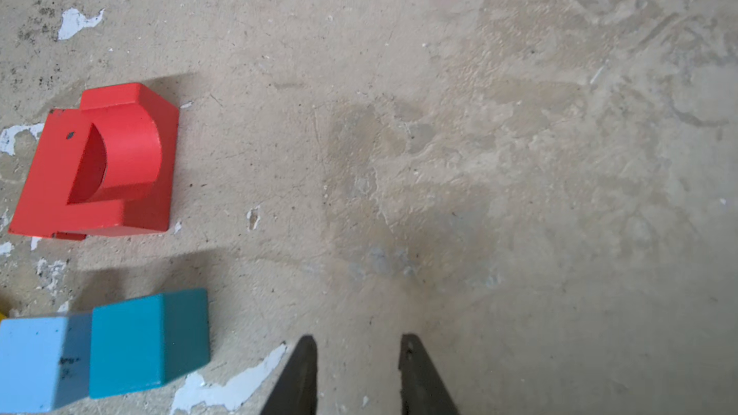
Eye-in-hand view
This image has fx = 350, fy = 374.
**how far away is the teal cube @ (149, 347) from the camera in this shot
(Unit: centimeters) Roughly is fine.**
12 centimeters

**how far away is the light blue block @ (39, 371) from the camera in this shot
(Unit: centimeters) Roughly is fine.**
13 centimeters

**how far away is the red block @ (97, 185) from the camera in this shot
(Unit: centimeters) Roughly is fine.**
18 centimeters

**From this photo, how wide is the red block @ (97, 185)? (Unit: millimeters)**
70 millimeters

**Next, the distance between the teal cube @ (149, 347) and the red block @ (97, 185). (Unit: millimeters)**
93 millimeters

